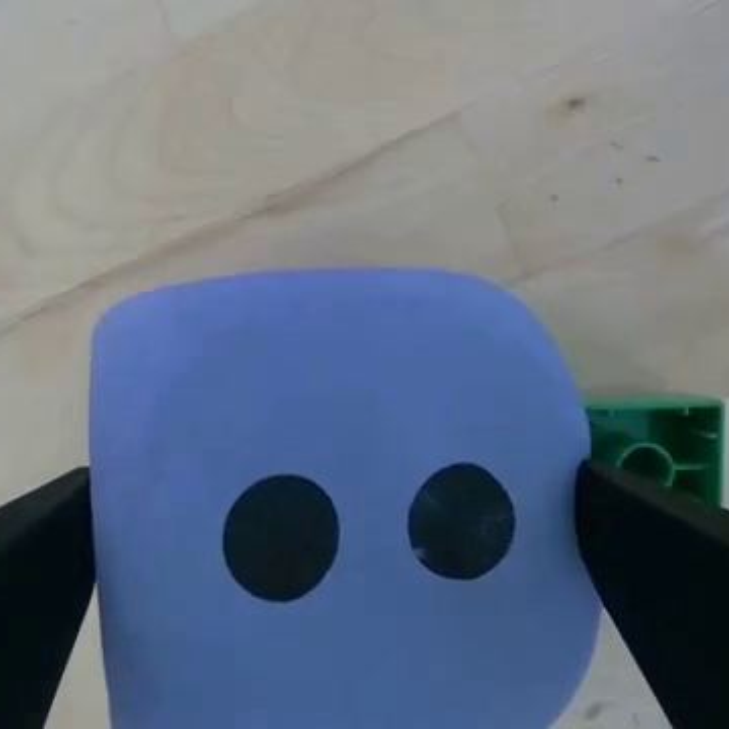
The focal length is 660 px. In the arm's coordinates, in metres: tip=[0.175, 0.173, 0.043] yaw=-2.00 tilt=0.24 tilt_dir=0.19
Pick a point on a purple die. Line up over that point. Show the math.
Purple die: at (339, 497)
Spot straight below the gripper: (333, 485)
Gap right in the picture: about 0.001 m
Gap up in the picture: about 0.002 m
Picture right, in the arm's axes = (cos(yaw), sin(yaw)) = (cos(-2.00), sin(-2.00)) = (-0.416, -0.909)
Picture up, in the arm's axes = (-sin(yaw), cos(yaw)) = (0.909, -0.416)
Move = gap right * picture right + gap up * picture up = 0.001 * (-0.416, -0.909) + 0.002 * (0.909, -0.416) = (0.001, -0.002) m
New position = tip + move = (0.175, 0.173) + (0.001, -0.002) = (0.176, 0.171) m
Length of the move = sqrt(0.001^2 + (-0.002)^2) = 0.002 m
Lined up already (within 0.02 m)? 0.002 < 0.02, so yes
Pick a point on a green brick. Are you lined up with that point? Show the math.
Green brick: at (657, 450)
Spot straight below the gripper: (333, 485)
Gap right in the picture: about 0.061 m
Gap up in the picture: about 0.001 m
Picture right, in the arm's axes = (cos(yaw), sin(yaw)) = (cos(-2.00), sin(-2.00)) = (-0.416, -0.909)
Picture up, in the arm's axes = (-sin(yaw), cos(yaw)) = (0.909, -0.416)
Move = gap right * picture right + gap up * picture up = 0.061 * (-0.416, -0.909) + 0.001 * (0.909, -0.416) = (-0.024, -0.056) m
New position = tip + move = (0.175, 0.173) + (-0.024, -0.056) = (0.151, 0.117) m
Length of the move = sqrt((-0.024)^2 + (-0.056)^2) = 0.061 m
Lined up (within 0.02 m)? 0.061 >= 0.02, so no
